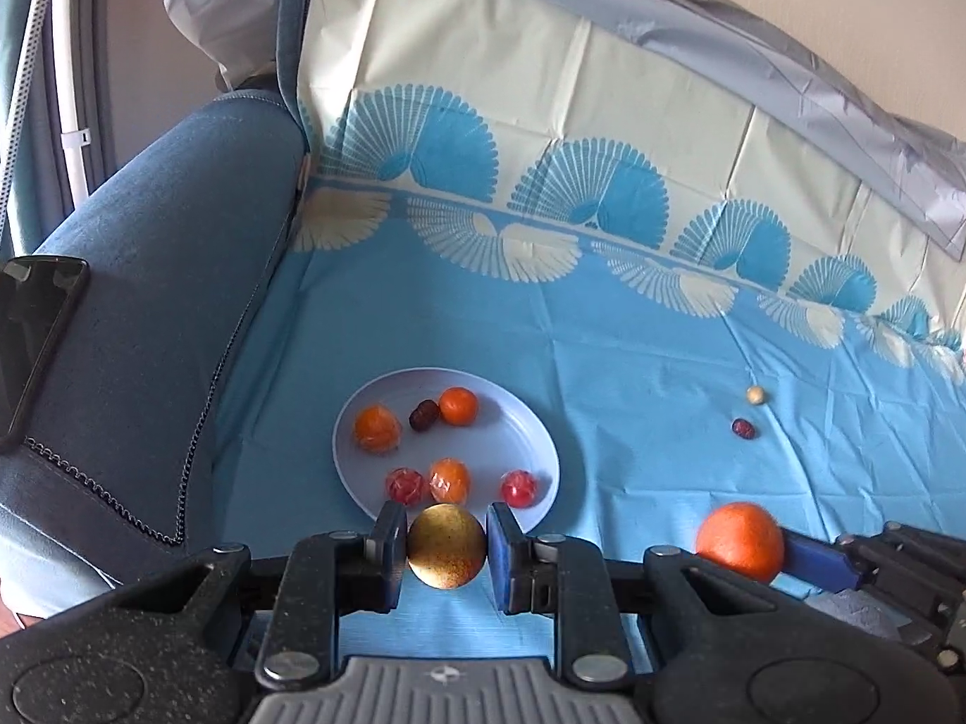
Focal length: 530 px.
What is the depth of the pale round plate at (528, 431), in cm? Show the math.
Real size ≈ 19.7 cm
Edge pixels: (332, 436), (557, 455)
Apparent size = √((557 − 332)² + (455 − 436)²) = 226 px
Distance = focal length × real size / apparent size = 530 × 19.7 / 226 = 46.2 cm
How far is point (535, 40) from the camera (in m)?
0.615
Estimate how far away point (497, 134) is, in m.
0.691
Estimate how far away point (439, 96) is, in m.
0.653
